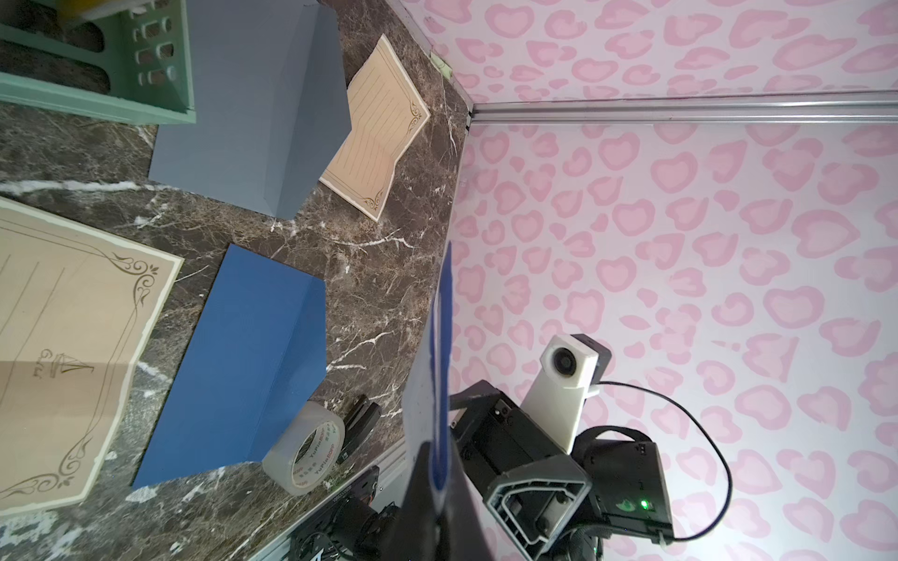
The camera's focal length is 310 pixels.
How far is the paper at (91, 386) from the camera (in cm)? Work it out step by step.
Real span ≈ 18.4 cm
Opposite edges: (91, 228), (91, 485)
Apparent span = 485 - 228 = 257 px
Depth = focal length * real span / apparent span = 310 * 18.4 / 257 = 22.2 cm
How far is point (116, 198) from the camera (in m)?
0.233
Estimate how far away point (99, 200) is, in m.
0.225
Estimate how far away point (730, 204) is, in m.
0.548
